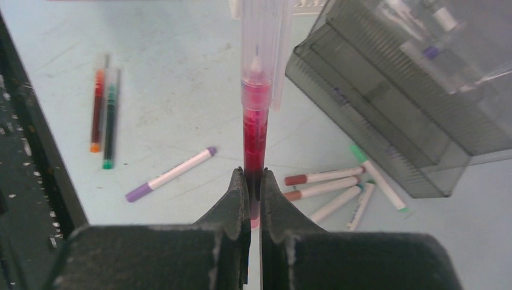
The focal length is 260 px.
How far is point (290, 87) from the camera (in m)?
0.406
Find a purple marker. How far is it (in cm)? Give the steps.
Location: (141, 191)
Endpoints: (127, 199), (215, 148)
Apparent size = √((215 − 127)² + (199 − 148)²) = 102 px
Actual size ≈ 12.7 cm
Distance = focal length × actual size ÷ apparent size = 260 × 12.7 ÷ 102 = 32.4 cm
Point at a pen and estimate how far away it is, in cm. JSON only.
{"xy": [112, 78], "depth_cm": 36.0}
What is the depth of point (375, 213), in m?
0.377
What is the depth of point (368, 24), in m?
0.274
